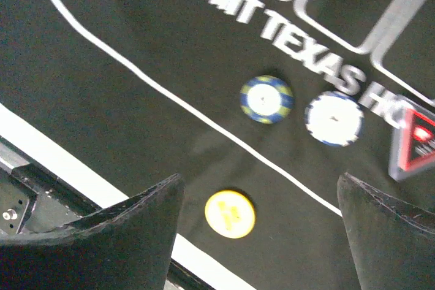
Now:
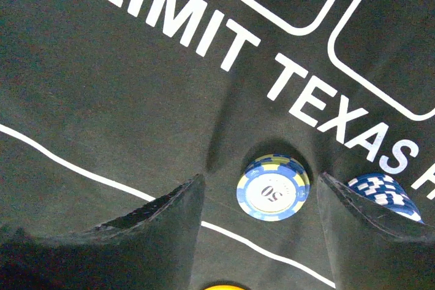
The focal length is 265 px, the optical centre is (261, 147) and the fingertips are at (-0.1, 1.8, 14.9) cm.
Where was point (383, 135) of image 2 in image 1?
[337, 63]
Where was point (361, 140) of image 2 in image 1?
[323, 66]
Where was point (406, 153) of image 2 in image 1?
[354, 77]
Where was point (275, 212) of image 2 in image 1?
[267, 115]
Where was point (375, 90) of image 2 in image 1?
[329, 33]
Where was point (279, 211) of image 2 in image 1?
[269, 115]
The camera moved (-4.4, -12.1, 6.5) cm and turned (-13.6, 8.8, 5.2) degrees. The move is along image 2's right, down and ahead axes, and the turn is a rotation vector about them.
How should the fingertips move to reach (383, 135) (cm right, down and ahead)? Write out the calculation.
In image 1: (337, 63)
Lens distortion: small
Corrected for the turn = (337, 63) rotated by (13.6, -8.8, -5.2) degrees = (289, -15)
Disparity in y = -15 - 135 = -150 px
Pixels from centre = -15 - 147 = -162 px
Depth = (focal length * move down - pixels from centre * move ahead) / disparity = (265 * (-12.1) - (-162) * 6.5) / (-150) = (-3206.5 - (-1053)) / (-150) = -2153.5 / (-150) = 14.4 cm
Right of the camera = (x - centre x) * depth / focal length = (383 - 261) * 14.4 / 265 = 6.6 cm
Down from the camera = (y - centre y) * depth / focal length = (135 - 147) * 14.4 / 265 = -0.7 cm
Offset = (right, down, depth) - fingertips = (6.6, -0.7, 14.4) - (-0.1, 1.8, 14.9) = (6.7, -2.5, -0.5) cm
Would the fingertips close on that exact spot? no
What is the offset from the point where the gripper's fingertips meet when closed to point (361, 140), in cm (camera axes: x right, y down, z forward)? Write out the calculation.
In image 1: (323, 66)
Lens distortion: small
Corrected for the turn = (323, 66) rotated by (13.6, -8.8, -5.2) degrees = (274, -11)
Disparity in y = -11 - 140 = -151 px
Pixels from centre = -11 - 147 = -158 px
Depth = (focal length * move down - pixels from centre * move ahead) / disparity = (265 * (-12.1) - (-158) * 6.5) / (-151) = (-3206.5 - (-1027)) / (-151) = -2179.5 / (-151) = 14.4 cm
Right of the camera = (x - centre x) * depth / focal length = (361 - 261) * 14.4 / 265 = 5.4 cm
Down from the camera = (y - centre y) * depth / focal length = (140 - 147) * 14.4 / 265 = -0.4 cm
Offset = (right, down, depth) - fingertips = (5.4, -0.4, 14.4) - (-0.1, 1.8, 14.9) = (5.5, -2.2, -0.5) cm
Would the fingertips close on that exact spot? no
